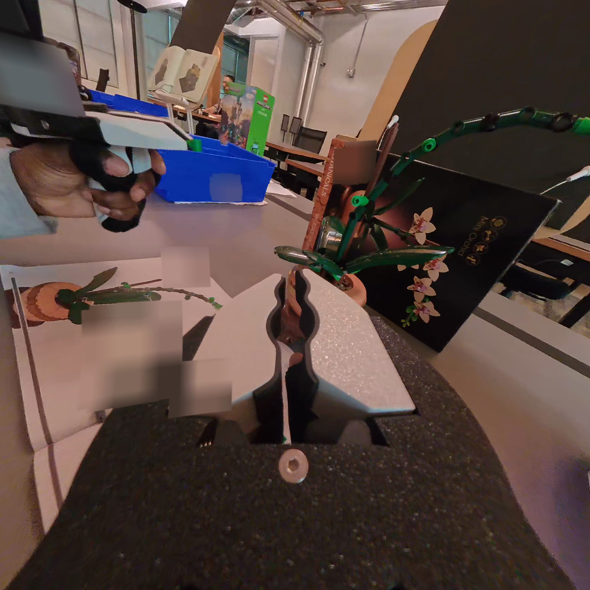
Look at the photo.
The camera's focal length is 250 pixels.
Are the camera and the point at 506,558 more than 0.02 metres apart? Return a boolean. True
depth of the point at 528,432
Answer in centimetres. ~24.1 centimetres.
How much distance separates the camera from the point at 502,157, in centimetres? ~32.3 centimetres.
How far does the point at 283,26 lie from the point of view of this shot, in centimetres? ~464.2 centimetres.
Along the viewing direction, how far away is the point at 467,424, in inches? ~2.4 inches.
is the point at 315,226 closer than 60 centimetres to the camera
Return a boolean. True
